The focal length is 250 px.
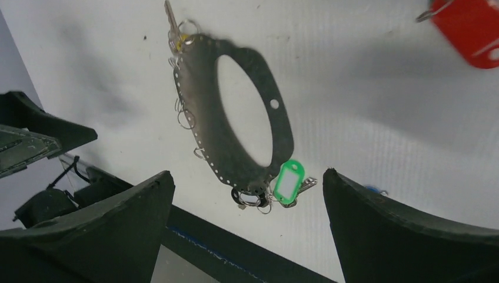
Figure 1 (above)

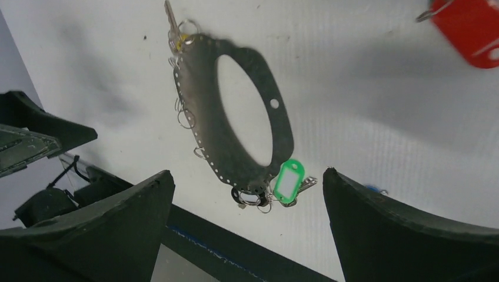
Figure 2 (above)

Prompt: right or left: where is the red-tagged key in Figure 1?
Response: right

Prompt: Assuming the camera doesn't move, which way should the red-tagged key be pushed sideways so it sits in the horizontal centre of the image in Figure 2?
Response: left

